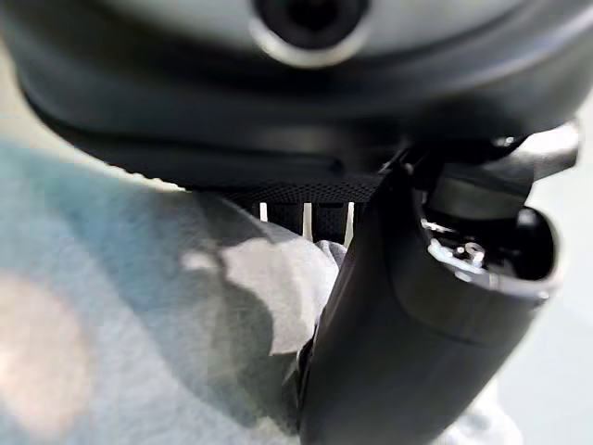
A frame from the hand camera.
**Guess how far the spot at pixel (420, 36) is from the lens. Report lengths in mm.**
40 mm

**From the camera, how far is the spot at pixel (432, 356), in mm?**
55 mm

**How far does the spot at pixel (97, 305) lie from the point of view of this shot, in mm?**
71 mm

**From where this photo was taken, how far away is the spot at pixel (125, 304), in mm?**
73 mm

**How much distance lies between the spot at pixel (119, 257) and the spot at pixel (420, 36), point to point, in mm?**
86 mm

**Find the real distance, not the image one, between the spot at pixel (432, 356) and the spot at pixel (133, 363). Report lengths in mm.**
67 mm

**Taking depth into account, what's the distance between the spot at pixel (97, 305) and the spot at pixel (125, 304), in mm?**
6 mm

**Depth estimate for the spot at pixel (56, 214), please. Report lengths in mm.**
79 mm

